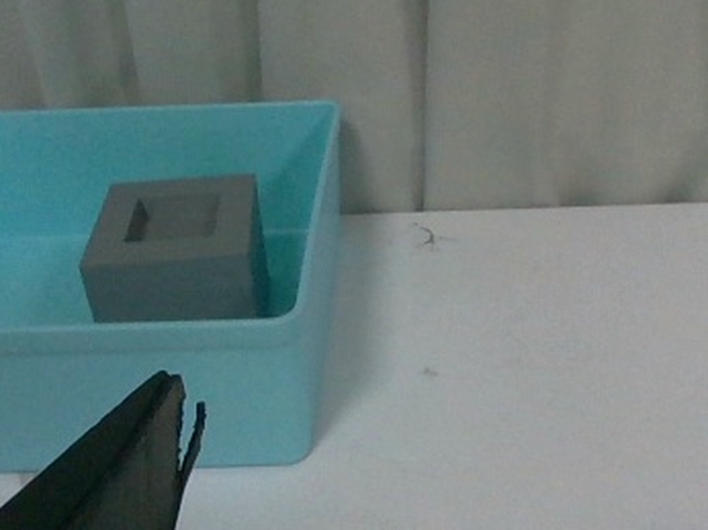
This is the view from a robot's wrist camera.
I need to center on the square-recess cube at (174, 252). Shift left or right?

Left, no doubt.

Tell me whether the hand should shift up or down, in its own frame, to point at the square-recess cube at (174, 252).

Go down.

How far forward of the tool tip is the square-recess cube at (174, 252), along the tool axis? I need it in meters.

Around 0.29 meters to go.

